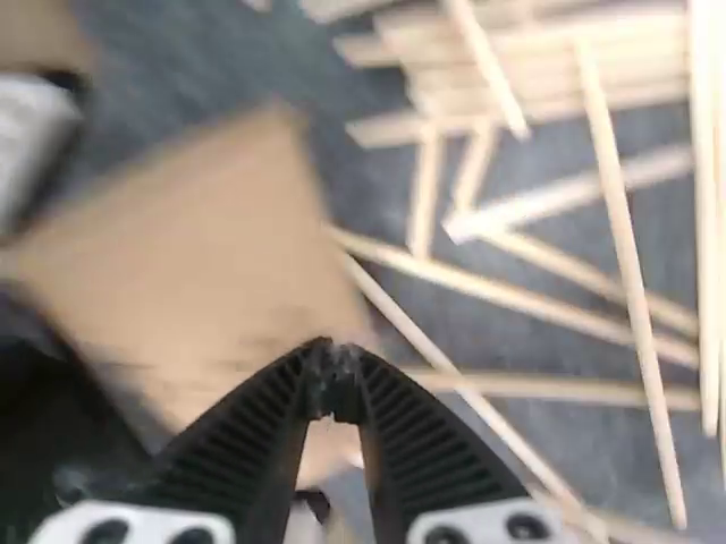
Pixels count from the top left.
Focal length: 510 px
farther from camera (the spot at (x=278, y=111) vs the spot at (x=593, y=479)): the spot at (x=593, y=479)
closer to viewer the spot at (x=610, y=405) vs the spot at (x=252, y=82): the spot at (x=252, y=82)
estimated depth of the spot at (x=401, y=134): 15.0 centimetres
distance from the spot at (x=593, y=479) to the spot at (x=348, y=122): 16.1 centimetres
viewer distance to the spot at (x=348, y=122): 14.9 centimetres
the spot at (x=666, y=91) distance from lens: 14.3 centimetres
